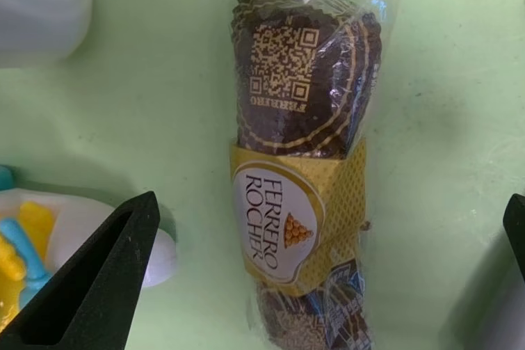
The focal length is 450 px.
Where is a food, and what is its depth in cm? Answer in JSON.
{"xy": [307, 44], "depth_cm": 11.0}
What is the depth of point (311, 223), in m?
0.124
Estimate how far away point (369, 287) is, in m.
0.175
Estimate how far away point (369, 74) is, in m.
0.116
